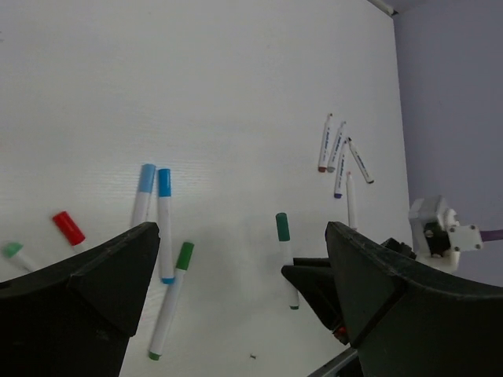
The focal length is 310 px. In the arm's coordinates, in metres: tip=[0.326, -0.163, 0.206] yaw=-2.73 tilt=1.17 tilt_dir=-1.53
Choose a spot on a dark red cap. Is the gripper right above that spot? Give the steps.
Dark red cap: pixel (64, 221)
Spot straight below the gripper: (116, 232)
Offset right in the picture ~ -0.046 m
Offset up in the picture ~ 0.008 m
Picture right, in the arm's axes = (cos(yaw), sin(yaw)) = (cos(-2.73), sin(-2.73)) = (-0.916, -0.400)
Picture up, in the arm's axes = (-sin(yaw), cos(yaw)) = (0.400, -0.916)
Move = offset right * picture right + offset up * picture up = -0.046 * (-0.916, -0.400) + 0.008 * (0.400, -0.916) = (0.045, 0.011) m
New position = tip + move = (0.326, -0.163) + (0.045, 0.011) = (0.371, -0.152) m
Distance to move = sqrt(0.045**2 + 0.011**2) = 0.046 m
Lined up (within 0.02 m)? 0.046 >= 0.02, so no
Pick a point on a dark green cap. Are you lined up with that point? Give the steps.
Dark green cap: pixel (185, 253)
Spot straight below the gripper: (116, 232)
Offset right in the picture ~ 0.074 m
Offset up in the picture ~ -0.023 m
Picture right, in the arm's axes = (cos(yaw), sin(yaw)) = (cos(-2.73), sin(-2.73)) = (-0.916, -0.400)
Picture up, in the arm's axes = (-sin(yaw), cos(yaw)) = (0.400, -0.916)
Move = offset right * picture right + offset up * picture up = 0.074 * (-0.916, -0.400) + (-0.023) * (0.400, -0.916) = (-0.077, -0.009) m
New position = tip + move = (0.326, -0.163) + (-0.077, -0.009) = (0.249, -0.172) m
Distance to move = sqrt((-0.077)**2 + (-0.009)**2) = 0.078 m
Lined up (within 0.02 m)? 0.078 >= 0.02, so no
